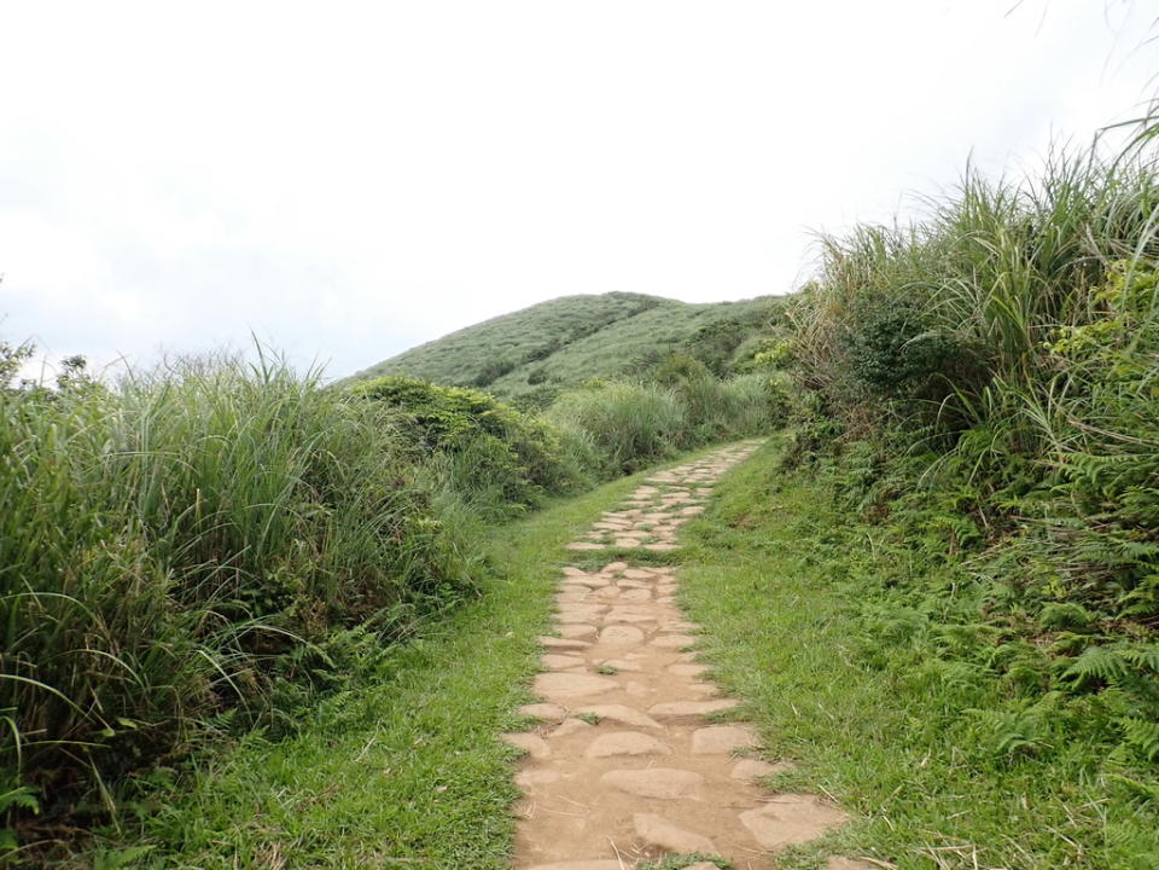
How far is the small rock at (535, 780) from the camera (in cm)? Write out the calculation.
Edge pixels: (515, 782), (559, 772)
True size: about 16.8 cm
Size in the image = sqrt((559 - 515)^2 + (782 - 772)^2) = 45 px
Focal length: about 710 px
Distance from the camera = focal length * true size / size in the image = 710 * 16.8 / 45 = 265.1 cm
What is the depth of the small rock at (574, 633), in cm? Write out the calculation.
Edge pixels: (556, 630), (597, 632)
True size: about 26.0 cm
Size in the image = sqrt((597 - 556)^2 + (632 - 630)^2) = 41 px
Distance from the camera = focal length * true size / size in the image = 710 * 26.0 / 41 = 450.2 cm
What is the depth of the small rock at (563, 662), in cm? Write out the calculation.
Edge pixels: (539, 662), (585, 662)
True size: about 25.5 cm
Size in the image = 585 - 539 = 46 px
Distance from the camera = focal length * true size / size in the image = 710 * 25.5 / 46 = 393.6 cm
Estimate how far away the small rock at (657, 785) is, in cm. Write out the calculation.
Edge pixels: (602, 781), (703, 781)
True size: about 37.4 cm
Size in the image = 703 - 602 = 101 px
Distance from the camera = focal length * true size / size in the image = 710 * 37.4 / 101 = 262.9 cm
